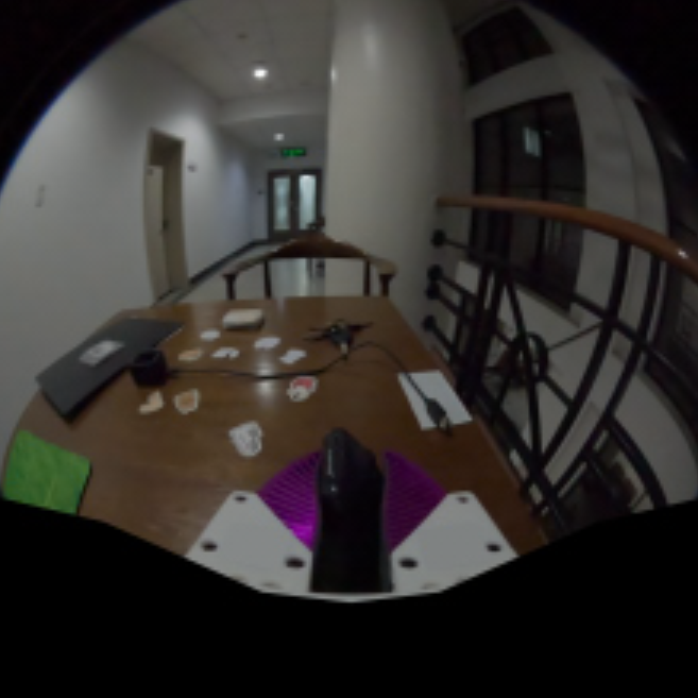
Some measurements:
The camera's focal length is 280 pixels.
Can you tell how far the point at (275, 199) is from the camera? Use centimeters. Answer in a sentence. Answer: Measured from the camera, the point at (275, 199) is 584 cm away.
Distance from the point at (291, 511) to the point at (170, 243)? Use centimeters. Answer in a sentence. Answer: The real-world distance between the point at (170, 243) and the point at (291, 511) is approximately 389 cm.
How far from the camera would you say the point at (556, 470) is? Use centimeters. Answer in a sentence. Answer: The scene depth at the point at (556, 470) is 114 cm.
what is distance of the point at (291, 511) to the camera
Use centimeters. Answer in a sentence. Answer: The point at (291, 511) is at a depth of 9 cm.
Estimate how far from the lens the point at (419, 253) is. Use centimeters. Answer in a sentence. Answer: The point at (419, 253) is at a depth of 135 cm.
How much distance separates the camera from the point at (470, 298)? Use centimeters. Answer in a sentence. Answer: The picture puts the point at (470, 298) at a depth of 111 cm.
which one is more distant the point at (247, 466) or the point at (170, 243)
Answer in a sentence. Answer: From the camera's viewpoint, the farther of the point at (247, 466) and the point at (170, 243) is the point at (170, 243).
